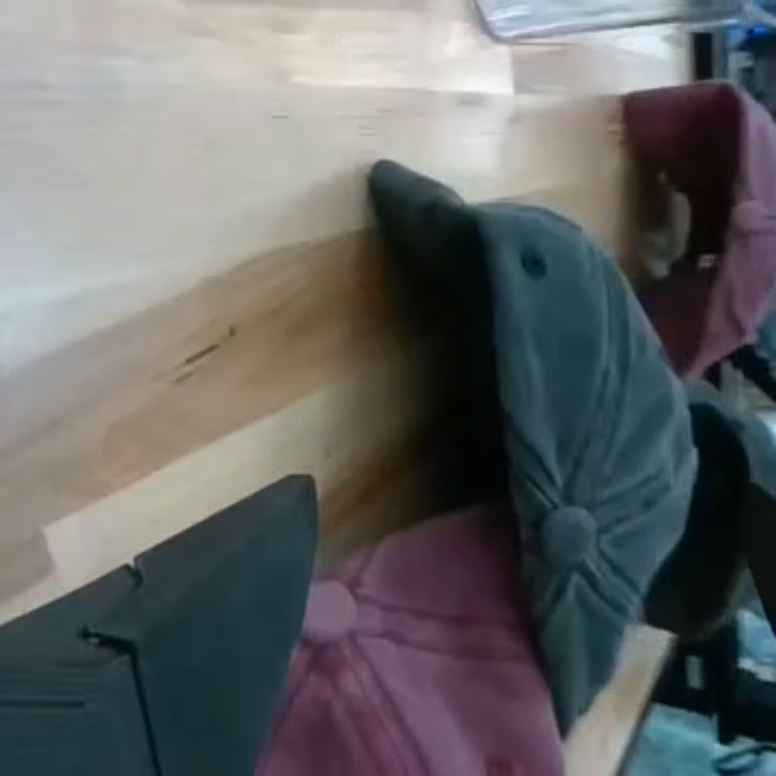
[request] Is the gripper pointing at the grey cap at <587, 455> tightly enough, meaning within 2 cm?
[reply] no
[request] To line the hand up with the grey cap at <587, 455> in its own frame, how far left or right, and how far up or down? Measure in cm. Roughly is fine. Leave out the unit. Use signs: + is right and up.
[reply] (2, -3)
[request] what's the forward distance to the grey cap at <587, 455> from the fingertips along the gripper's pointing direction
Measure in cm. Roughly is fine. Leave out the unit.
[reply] 8
